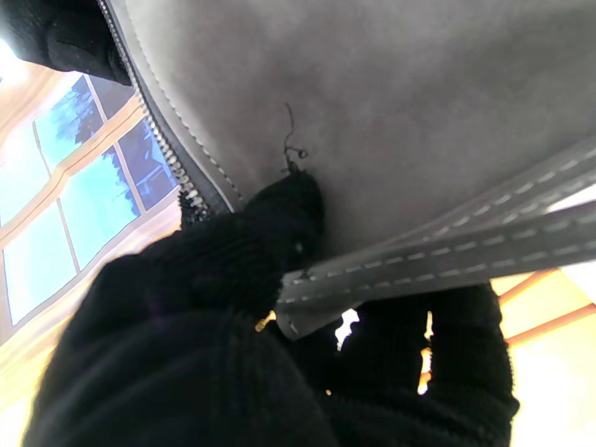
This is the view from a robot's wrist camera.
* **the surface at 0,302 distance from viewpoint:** 67.9 centimeters
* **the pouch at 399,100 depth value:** 11.1 centimeters
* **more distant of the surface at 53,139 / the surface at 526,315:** the surface at 53,139
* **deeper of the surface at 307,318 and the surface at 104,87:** the surface at 104,87
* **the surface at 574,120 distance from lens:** 9.4 centimeters
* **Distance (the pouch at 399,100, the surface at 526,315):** 47.0 centimeters
